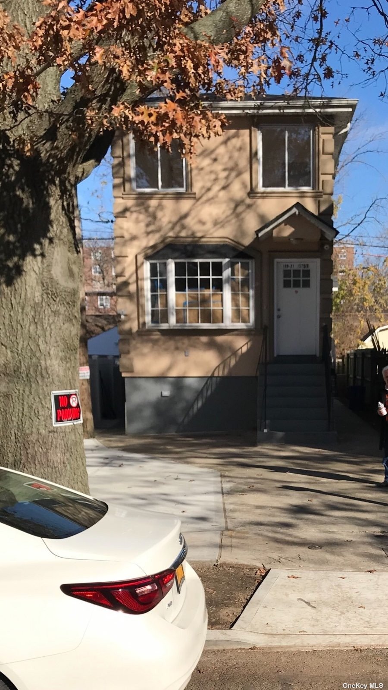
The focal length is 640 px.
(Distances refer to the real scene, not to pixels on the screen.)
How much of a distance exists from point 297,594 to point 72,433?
2.43 metres

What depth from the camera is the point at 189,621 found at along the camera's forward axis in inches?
131

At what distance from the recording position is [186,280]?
15586 millimetres

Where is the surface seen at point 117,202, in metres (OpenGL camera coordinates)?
(-1.83, 3.43, -15.48)

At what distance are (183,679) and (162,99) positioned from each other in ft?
44.7

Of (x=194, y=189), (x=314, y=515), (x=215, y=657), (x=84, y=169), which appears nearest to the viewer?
(x=215, y=657)

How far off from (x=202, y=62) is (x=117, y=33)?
0.83m

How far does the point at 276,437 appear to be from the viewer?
13.1 meters

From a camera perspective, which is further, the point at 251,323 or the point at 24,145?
the point at 251,323

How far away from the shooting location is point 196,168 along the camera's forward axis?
1539 centimetres

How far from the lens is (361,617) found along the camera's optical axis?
4.77 m

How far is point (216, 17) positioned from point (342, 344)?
3770 cm

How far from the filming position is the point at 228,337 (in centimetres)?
1555

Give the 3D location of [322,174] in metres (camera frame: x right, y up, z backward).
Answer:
(3.05, 4.07, -15.28)

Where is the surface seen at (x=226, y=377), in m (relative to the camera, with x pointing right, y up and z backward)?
(0.78, -0.78, -15.57)

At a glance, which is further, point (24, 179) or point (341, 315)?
point (341, 315)

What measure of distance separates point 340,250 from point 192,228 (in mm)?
36563

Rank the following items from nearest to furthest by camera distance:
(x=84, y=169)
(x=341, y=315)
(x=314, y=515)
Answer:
(x=84, y=169) → (x=314, y=515) → (x=341, y=315)

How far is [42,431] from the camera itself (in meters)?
5.80

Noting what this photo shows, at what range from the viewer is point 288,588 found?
5375 millimetres

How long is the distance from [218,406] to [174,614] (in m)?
12.4

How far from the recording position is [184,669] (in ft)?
10.2

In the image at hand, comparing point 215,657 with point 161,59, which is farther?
point 161,59
